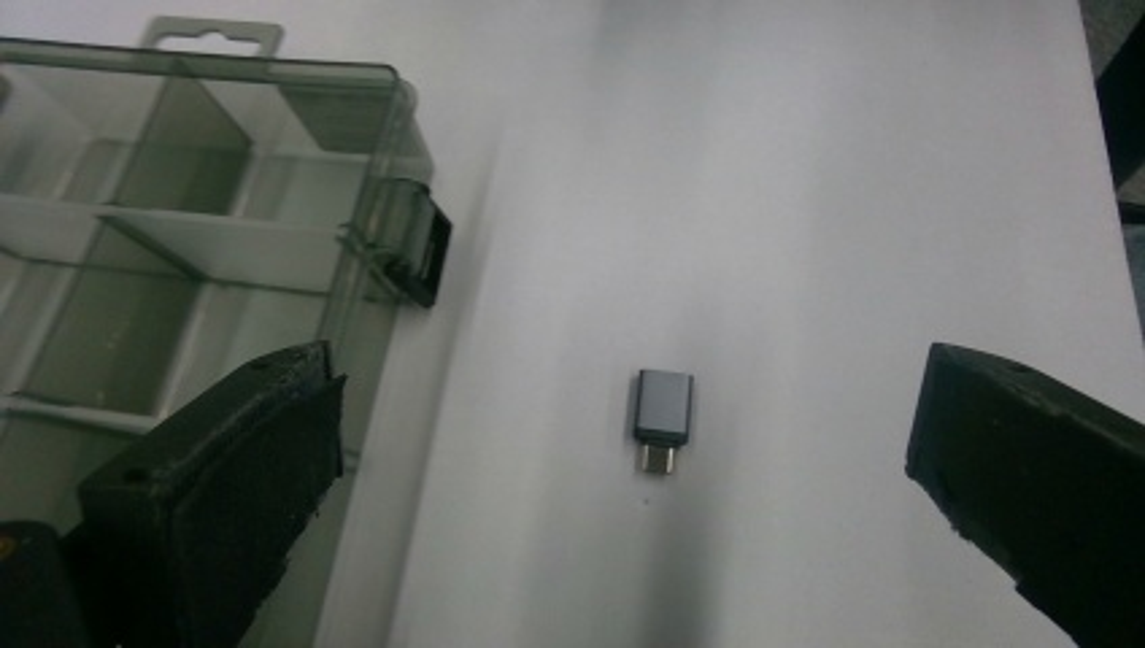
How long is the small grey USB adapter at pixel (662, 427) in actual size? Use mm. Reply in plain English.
I'd put the small grey USB adapter at pixel (662, 427) at 27 millimeters.
